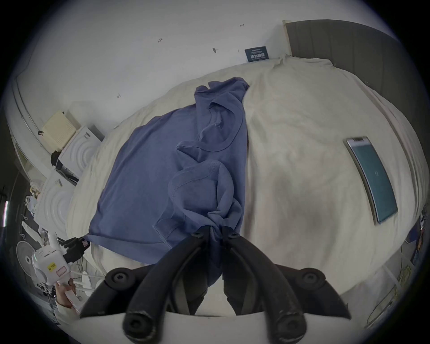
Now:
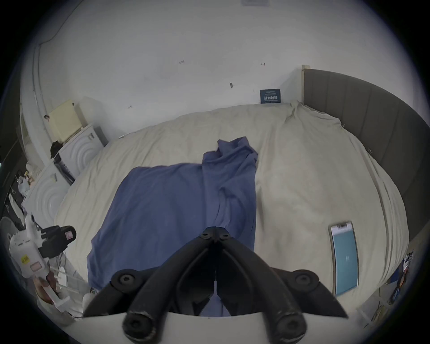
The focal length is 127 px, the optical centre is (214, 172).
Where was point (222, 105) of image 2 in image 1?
[210, 71]
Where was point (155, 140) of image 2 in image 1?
[147, 114]
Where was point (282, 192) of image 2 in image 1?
[281, 113]
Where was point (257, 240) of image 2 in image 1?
[262, 158]
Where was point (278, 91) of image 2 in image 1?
[264, 48]
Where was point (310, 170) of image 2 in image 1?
[306, 96]
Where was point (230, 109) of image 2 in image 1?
[218, 72]
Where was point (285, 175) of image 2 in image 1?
[281, 100]
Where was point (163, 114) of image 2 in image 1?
[153, 93]
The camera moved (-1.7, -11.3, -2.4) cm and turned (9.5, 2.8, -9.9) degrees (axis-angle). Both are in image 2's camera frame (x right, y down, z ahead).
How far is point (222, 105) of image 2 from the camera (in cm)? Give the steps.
In image 1: (210, 71)
Lens distortion: too large to triangulate
Depth ≈ 96.2 cm
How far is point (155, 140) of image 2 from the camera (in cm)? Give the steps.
In image 1: (147, 114)
Lens distortion: too large to triangulate
Depth ≈ 69.6 cm
